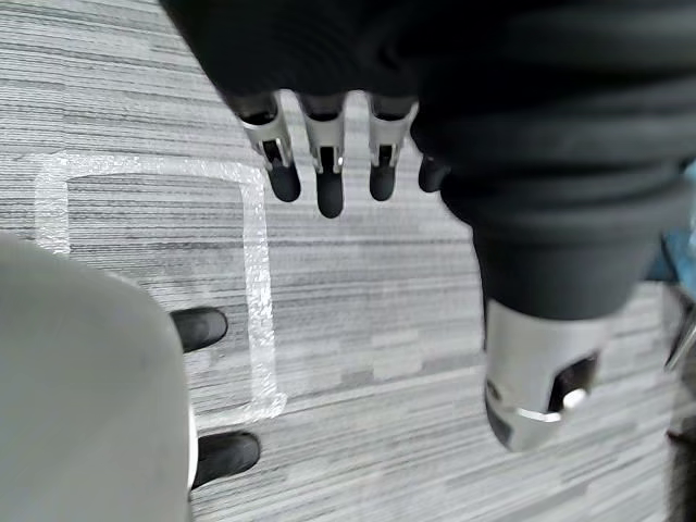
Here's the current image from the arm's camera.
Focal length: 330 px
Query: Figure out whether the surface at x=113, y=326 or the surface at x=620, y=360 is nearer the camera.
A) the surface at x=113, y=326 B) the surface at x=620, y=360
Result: A) the surface at x=113, y=326
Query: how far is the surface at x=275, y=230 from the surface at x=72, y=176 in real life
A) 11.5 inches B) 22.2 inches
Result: A) 11.5 inches
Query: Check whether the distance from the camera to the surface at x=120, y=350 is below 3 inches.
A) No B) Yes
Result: A) No
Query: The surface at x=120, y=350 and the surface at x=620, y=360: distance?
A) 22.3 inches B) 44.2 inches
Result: B) 44.2 inches
